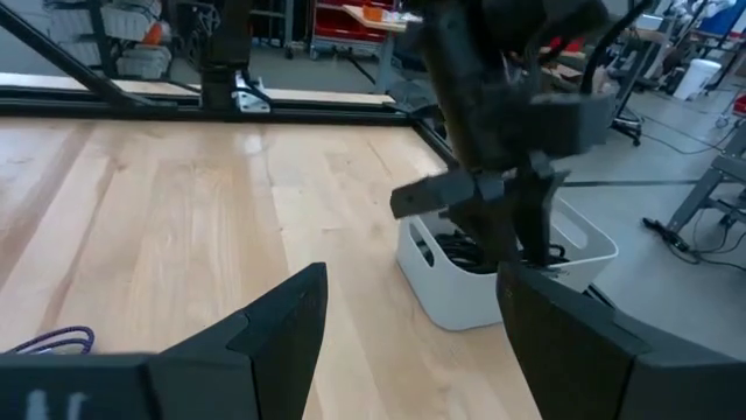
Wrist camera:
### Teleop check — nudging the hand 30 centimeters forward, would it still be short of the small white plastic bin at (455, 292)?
No.

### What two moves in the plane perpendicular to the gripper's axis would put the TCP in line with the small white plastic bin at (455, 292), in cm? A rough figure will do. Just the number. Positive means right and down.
6, 12

